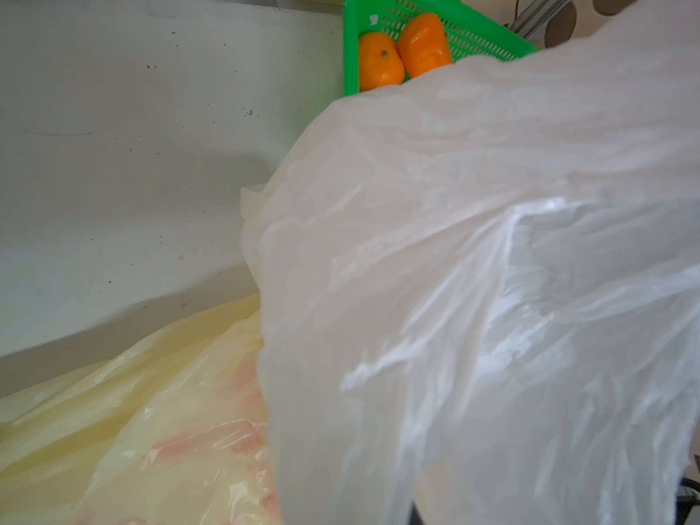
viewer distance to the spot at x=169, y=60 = 318 mm
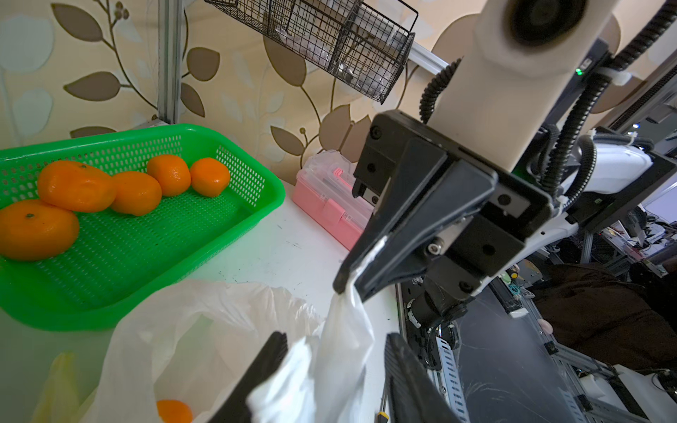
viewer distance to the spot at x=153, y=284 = 274 mm
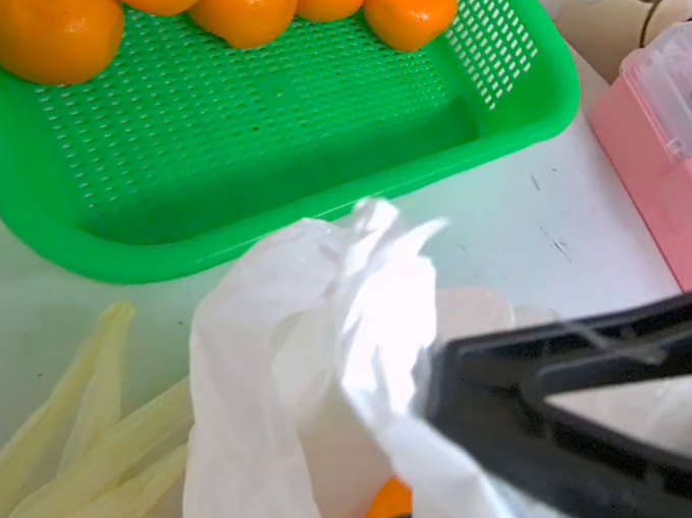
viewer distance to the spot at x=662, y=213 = 543 mm
